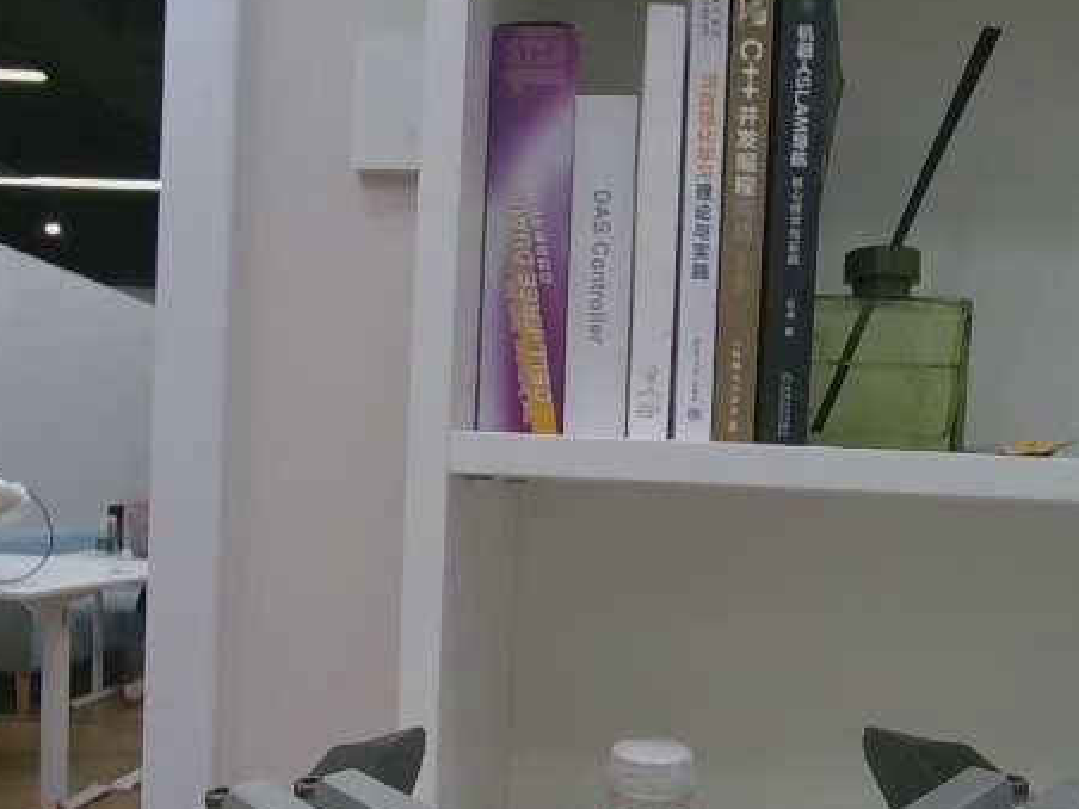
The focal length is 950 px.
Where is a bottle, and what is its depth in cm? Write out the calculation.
Location: (650, 774)
Endpoints: (607, 785), (693, 785)
Size in the image = 693 - 607 = 86 px
Real size ≈ 4.1 cm
Depth = focal length × real size / size in the image = 950 × 4.1 / 86 = 45.3 cm
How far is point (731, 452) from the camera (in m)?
0.409
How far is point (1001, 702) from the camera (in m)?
0.632
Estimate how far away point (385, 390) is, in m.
0.650
